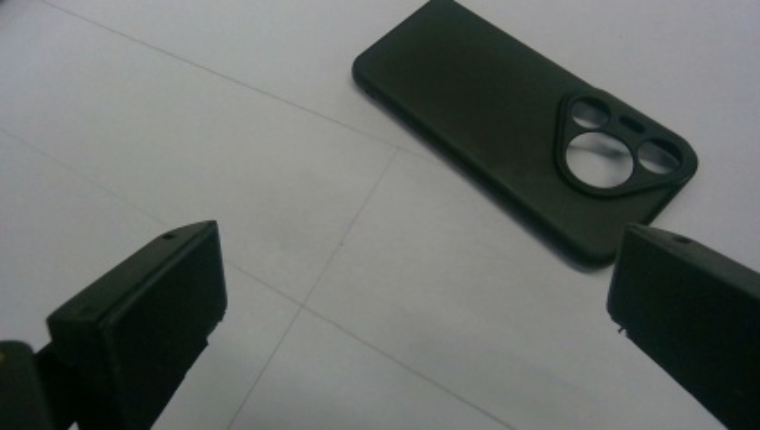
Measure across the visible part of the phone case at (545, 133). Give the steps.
True span ≈ 16.0 cm
Endpoints: (406, 22), (651, 218)
Apparent span = sqrt((651 - 406)^2 + (218 - 22)^2) = 314 px
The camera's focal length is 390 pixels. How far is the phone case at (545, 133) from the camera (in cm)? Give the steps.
Distance from the camera = focal length * true span / apparent span = 390 * 16.0 / 314 = 19.9 cm
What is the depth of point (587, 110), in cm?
18.9
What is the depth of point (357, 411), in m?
0.158
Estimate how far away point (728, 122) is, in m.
0.186
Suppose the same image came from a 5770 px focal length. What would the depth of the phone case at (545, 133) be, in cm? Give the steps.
Distance from the camera = focal length * true span / apparent span = 5770 * 16.0 / 314 = 294.0 cm
